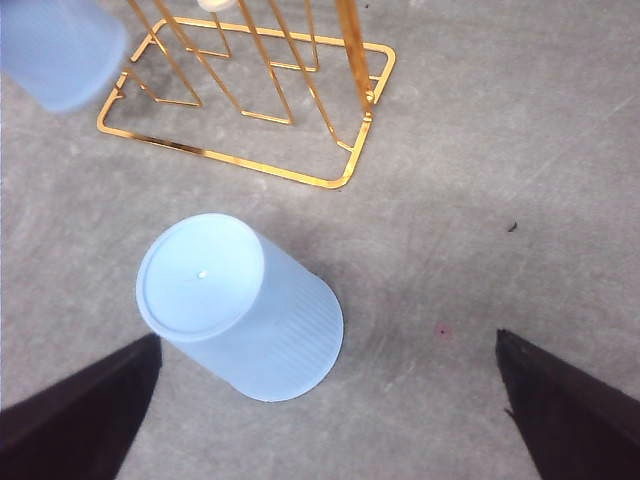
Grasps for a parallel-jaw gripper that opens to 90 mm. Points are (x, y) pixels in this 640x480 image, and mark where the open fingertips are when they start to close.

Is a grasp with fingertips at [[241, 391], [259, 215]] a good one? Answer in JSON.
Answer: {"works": true}

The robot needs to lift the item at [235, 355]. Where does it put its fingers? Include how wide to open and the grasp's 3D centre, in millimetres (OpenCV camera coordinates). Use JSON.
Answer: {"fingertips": [[183, 381], [293, 234]], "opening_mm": 82, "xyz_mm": [-41, 31, 210]}

